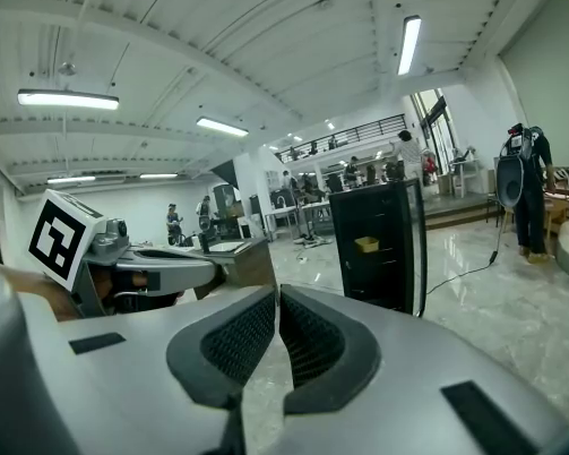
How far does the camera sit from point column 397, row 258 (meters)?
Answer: The camera is 0.92 m from point column 397, row 258.
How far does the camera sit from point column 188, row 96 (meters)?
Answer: The camera is 1.90 m from point column 188, row 96.
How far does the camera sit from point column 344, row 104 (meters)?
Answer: The camera is 3.27 m from point column 344, row 104.
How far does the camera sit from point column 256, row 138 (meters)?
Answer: The camera is 4.27 m from point column 256, row 138.
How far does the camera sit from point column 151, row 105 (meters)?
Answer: The camera is 1.77 m from point column 151, row 105.
